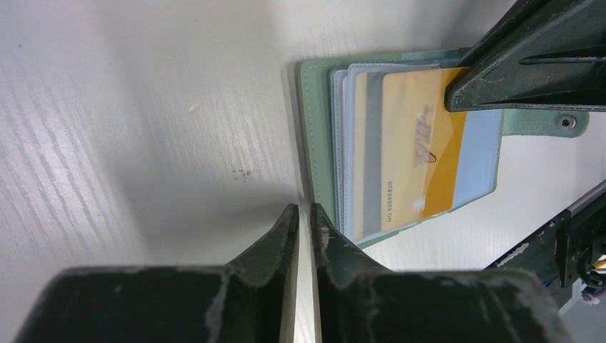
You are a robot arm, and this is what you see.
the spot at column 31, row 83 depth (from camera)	9.6 centimetres
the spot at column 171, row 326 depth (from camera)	3.0 centimetres
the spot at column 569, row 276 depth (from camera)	32.2 centimetres
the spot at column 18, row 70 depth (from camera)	9.4 centimetres
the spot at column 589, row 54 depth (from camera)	13.6 centimetres
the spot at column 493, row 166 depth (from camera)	21.4 centimetres
